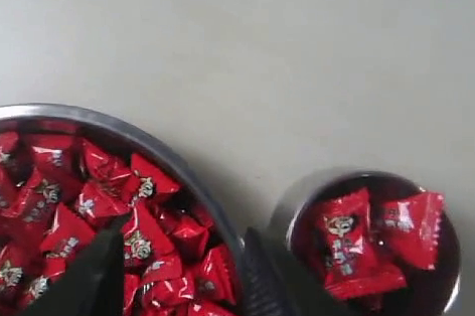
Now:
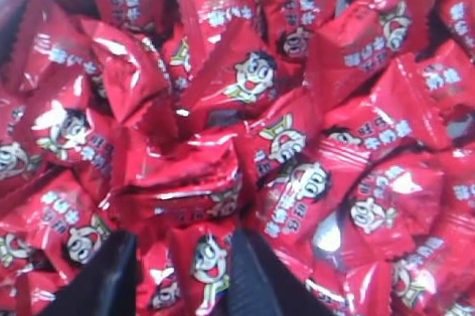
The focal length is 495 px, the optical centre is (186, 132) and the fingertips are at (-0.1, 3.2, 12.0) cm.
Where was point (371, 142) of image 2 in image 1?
[62, 254]
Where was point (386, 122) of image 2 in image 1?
[64, 241]
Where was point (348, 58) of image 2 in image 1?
[26, 219]
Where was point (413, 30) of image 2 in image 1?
[63, 187]
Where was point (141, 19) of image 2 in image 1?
out of view
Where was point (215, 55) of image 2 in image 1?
out of view
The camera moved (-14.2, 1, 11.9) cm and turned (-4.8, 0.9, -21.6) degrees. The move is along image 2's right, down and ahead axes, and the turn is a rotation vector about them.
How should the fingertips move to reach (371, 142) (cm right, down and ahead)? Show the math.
Same point in image 1: (62, 254)
Lens distortion: small
Without the rotation = (62, 254) rotated by (4.8, -0.9, 21.6) degrees = (27, 157)
Parallax in x = 27 - 371 = -344 px
Pixels from centre = 27 - 186 = -159 px
Depth = (focal length * move right - pixels from centre * move ahead) / parallax = (495 * (-14.2) - (-159) * 11.9) / (-344) = (-7029 - (-1892.1)) / (-344) = -5136.9 / (-344) = 14.9 cm
Right of the camera = (x - centre x) * depth / focal length = (371 - 186) * 14.9 / 495 = 5.6 cm
Down from the camera = (y - centre y) * depth / focal length = (142 - 132) * 14.9 / 495 = 0.3 cm
Offset = (right, down, depth) - fingertips = (5.6, 0.3, 14.9) - (-0.1, 3.2, 12.0) = (5.7, -2.9, 2.9) cm
Between the fingers? no
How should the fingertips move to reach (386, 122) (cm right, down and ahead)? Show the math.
Same point in image 1: (64, 241)
Lens distortion: small
Without the rotation = (64, 241) rotated by (4.8, -0.9, 21.6) degrees = (34, 146)
Parallax in x = 34 - 386 = -352 px
Pixels from centre = 34 - 186 = -152 px
Depth = (focal length * move right - pixels from centre * move ahead) / parallax = (495 * (-14.2) - (-152) * 11.9) / (-352) = (-7029 - (-1808.8)) / (-352) = -5220.2 / (-352) = 14.8 cm
Right of the camera = (x - centre x) * depth / focal length = (386 - 186) * 14.8 / 495 = 6.0 cm
Down from the camera = (y - centre y) * depth / focal length = (122 - 132) * 14.8 / 495 = -0.3 cm
Offset = (right, down, depth) - fingertips = (6.0, -0.3, 14.8) - (-0.1, 3.2, 12.0) = (6.1, -3.5, 2.8) cm
Between the fingers? no
